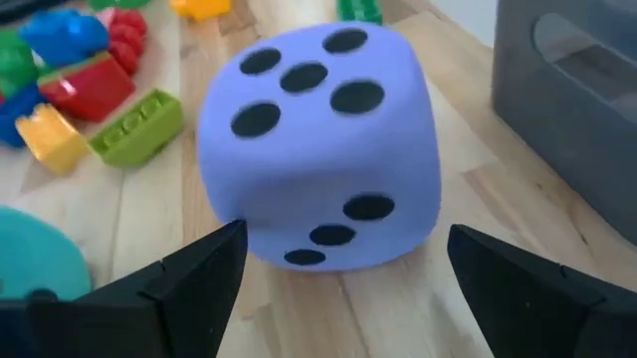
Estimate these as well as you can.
After going 20 cm forward, am I still short of the yellow brick seen at 58,145?
no

Distance from the jaw tips to the green brick seen at 131,139 along the approach axis? Give it in cm. Number only.
11.4

What translation, sideways and vertical only, points the jaws at the green brick seen at 131,139? Give it in cm.
13.5 left, 0.6 up

In order to align with the yellow brick seen at 58,145, should the arm translate left or right?
left

Left or right of the gripper: the die seen at 319,162?
left

